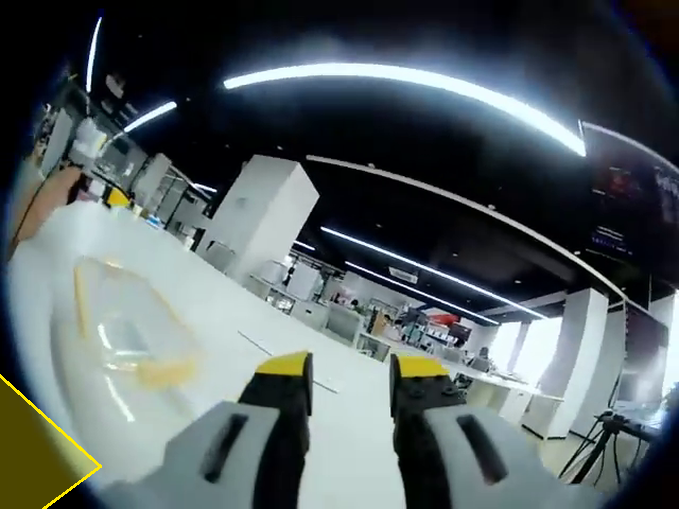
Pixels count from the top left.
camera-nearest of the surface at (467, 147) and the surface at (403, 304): surface at (467, 147)
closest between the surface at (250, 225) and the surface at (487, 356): surface at (250, 225)
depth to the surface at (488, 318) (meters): 4.81
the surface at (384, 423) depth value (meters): 0.34
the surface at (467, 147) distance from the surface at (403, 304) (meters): 3.57
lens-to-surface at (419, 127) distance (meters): 2.02
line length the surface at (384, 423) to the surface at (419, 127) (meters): 2.49
